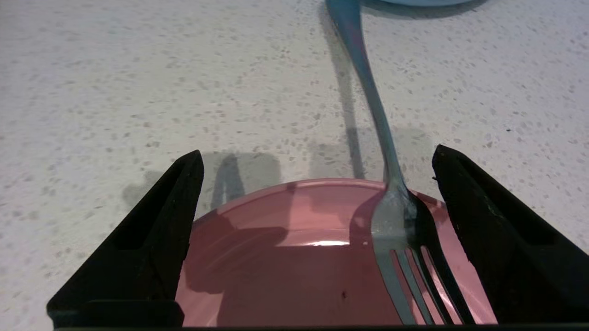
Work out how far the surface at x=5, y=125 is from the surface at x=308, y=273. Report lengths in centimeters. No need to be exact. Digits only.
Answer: 17
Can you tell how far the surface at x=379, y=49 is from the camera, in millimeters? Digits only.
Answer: 183
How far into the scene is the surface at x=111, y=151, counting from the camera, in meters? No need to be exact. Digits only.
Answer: 0.15
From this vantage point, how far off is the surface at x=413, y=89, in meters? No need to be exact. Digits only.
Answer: 0.17
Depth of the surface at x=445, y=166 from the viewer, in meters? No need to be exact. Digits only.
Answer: 0.10
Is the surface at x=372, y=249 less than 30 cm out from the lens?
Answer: Yes.
